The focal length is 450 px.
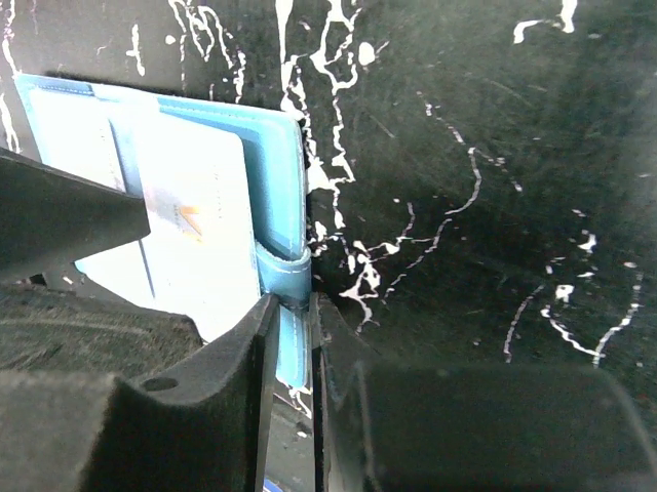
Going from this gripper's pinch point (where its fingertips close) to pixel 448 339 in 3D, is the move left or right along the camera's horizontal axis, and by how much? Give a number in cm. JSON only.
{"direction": "right", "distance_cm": 4.7}

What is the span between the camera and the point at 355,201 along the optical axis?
0.418ft

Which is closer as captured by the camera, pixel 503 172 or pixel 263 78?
pixel 503 172

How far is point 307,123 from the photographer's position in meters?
0.126

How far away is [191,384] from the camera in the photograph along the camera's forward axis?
0.072 m

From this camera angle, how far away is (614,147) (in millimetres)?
87

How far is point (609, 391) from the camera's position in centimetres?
3.3

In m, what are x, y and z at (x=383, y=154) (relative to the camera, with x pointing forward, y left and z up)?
(0.116, -0.014, 0.024)

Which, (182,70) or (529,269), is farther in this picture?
(182,70)

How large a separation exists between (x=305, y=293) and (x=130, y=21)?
11.0 cm

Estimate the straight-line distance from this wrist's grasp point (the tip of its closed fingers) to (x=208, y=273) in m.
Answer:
0.041

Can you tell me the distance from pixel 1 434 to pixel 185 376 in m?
0.048

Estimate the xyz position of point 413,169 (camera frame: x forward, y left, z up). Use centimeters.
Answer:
(11.3, -2.1, 1.9)

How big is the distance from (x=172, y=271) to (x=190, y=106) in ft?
0.240

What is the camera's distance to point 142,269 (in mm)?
204

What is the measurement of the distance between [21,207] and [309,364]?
118mm

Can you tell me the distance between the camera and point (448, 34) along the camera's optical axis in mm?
95

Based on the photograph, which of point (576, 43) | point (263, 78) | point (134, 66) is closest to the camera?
point (576, 43)

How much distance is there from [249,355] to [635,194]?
0.275 feet

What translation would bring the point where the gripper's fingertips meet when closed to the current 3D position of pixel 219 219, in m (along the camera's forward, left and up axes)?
(0.005, 0.026, 0.028)

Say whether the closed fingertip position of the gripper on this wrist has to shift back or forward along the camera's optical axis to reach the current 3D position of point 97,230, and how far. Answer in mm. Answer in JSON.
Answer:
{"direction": "forward", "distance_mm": 19}

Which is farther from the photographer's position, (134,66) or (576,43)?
(134,66)

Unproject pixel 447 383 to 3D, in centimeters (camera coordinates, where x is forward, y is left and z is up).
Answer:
(3.3, -0.9, -1.0)

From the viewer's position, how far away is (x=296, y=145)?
0.128 metres

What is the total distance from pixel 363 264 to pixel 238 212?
0.045 metres

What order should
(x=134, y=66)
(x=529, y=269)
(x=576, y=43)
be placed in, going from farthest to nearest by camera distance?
(x=134, y=66), (x=529, y=269), (x=576, y=43)

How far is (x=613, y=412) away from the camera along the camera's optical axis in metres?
0.032
